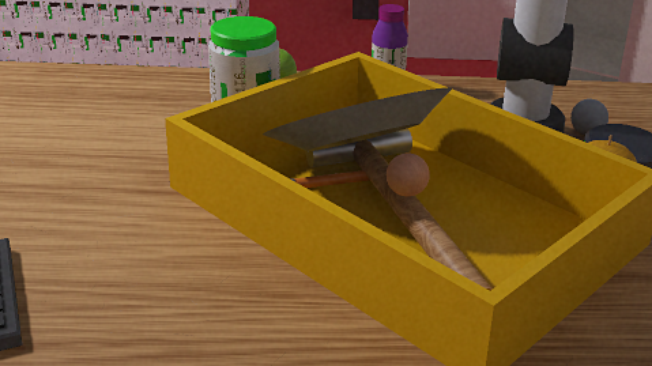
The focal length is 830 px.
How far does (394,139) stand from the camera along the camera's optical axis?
2.866 ft

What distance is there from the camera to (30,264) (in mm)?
723

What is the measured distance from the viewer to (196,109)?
0.812 m

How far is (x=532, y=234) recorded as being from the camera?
762 millimetres

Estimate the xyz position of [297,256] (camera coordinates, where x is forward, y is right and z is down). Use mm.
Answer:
(713, -23, 62)

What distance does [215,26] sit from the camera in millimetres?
890

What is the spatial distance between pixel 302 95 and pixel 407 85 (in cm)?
11.4

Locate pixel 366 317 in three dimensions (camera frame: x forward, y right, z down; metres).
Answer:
(0.666, 0.033, 0.106)

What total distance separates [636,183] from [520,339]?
190mm

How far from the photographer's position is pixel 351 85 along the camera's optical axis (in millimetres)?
947

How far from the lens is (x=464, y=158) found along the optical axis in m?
0.872

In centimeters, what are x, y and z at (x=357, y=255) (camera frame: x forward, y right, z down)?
(65.2, 2.5, 5.6)

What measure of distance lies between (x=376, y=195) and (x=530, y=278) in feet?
0.840

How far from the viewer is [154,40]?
7.390 ft

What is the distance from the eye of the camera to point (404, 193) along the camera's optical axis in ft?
2.474
